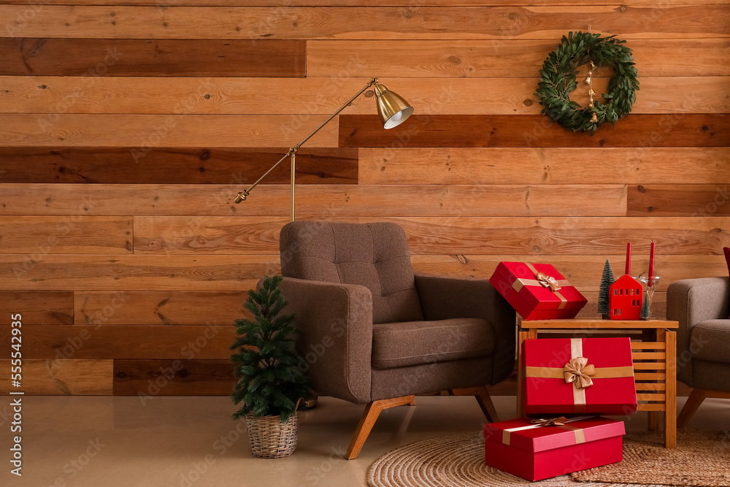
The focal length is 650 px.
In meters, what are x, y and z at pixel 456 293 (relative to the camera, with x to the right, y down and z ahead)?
(0.39, 0.21, 2.78)

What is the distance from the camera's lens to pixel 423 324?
2418mm

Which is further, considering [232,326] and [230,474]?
[232,326]

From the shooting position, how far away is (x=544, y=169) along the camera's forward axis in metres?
3.33

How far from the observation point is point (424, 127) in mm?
3328

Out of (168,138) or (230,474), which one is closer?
(230,474)

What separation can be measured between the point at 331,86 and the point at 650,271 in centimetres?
174

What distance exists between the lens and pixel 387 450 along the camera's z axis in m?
2.39

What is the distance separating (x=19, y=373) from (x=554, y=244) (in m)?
2.77

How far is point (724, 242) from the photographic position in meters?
3.31

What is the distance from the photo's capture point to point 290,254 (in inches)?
105

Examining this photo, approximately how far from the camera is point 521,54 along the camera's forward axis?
3316 mm

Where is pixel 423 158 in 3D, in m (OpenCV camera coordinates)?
(0.30, -0.43, 3.33)

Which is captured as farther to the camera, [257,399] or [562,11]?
[562,11]

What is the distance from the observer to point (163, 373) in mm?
3281

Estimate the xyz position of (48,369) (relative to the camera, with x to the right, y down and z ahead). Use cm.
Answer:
(-158, 63, 326)

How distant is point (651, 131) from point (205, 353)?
8.28ft

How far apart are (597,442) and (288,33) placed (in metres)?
2.36

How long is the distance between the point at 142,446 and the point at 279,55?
1958mm

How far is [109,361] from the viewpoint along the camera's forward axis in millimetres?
3277

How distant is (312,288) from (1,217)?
1883 millimetres
